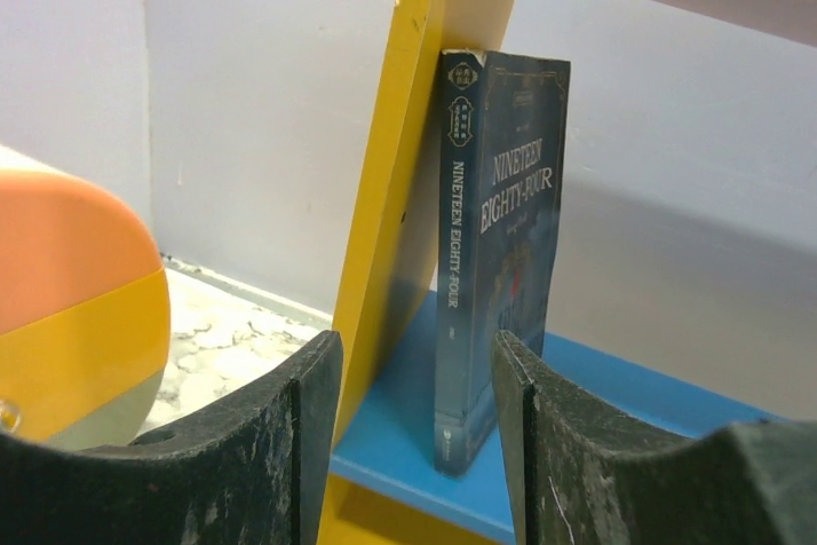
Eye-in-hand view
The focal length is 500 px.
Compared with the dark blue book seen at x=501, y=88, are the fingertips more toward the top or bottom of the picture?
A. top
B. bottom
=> B. bottom
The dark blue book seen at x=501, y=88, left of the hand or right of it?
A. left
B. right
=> B. right
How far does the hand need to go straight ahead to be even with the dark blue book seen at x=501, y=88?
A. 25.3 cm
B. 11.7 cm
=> B. 11.7 cm
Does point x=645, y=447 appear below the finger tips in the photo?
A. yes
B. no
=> A. yes
